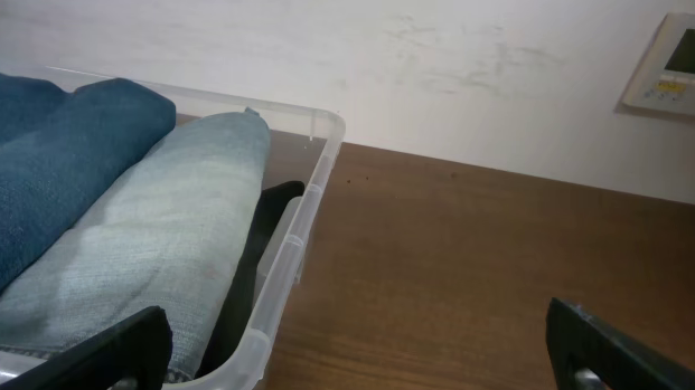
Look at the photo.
1. Which one is farther, camera-wise: the small white panel at (670, 66) or the surface at (332, 291)? Tell me briefly.
I'd go with the small white panel at (670, 66).
2. Tell me how far into the scene the surface at (107, 55) sits, measured from the camera. Tell me briefly.
I'd say 61.0 centimeters.
3. Distance of the small white panel at (670, 66) relative to the surface at (381, 51)? Tell me briefly.
Straight line: 41.3 centimeters.
4. Can you see whether the surface at (604, 168) or the surface at (176, 183) is farther from the camera? Tell me briefly.
The farther one is the surface at (604, 168).
5. Of the surface at (381, 51) and the surface at (184, 284), which one is farther from the camera? Tell me briefly.
I think the surface at (381, 51).
6. I'd like the distance from the camera to the surface at (163, 379). Tell me briefly.
I'd say 8.5 centimeters.
7. Measure how far the surface at (604, 168) and the surface at (107, 55) are from each other. Tell me briefly.
Best guess: 86.4 centimeters.
